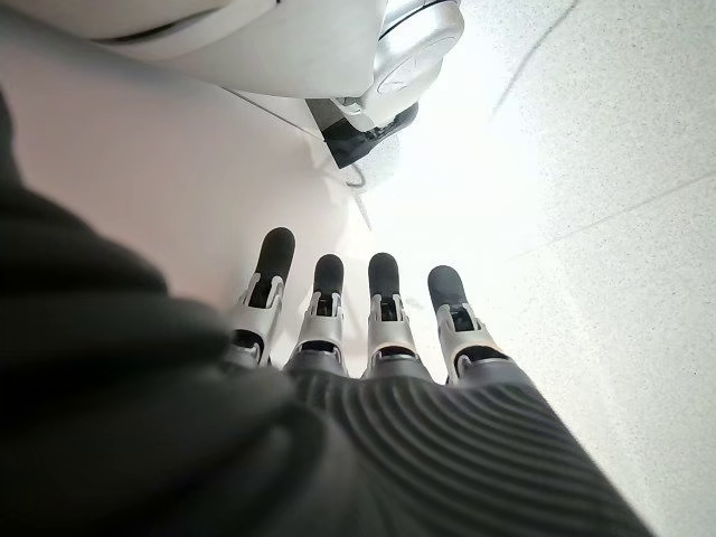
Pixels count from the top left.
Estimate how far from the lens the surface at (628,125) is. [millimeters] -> about 495 mm
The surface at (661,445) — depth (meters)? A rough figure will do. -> about 0.57 m
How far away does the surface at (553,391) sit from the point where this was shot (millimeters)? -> about 587 mm
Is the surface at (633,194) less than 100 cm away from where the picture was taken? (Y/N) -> Y
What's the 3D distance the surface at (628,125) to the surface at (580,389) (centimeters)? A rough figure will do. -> about 40 cm
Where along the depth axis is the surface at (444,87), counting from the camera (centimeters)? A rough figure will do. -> about 53 cm
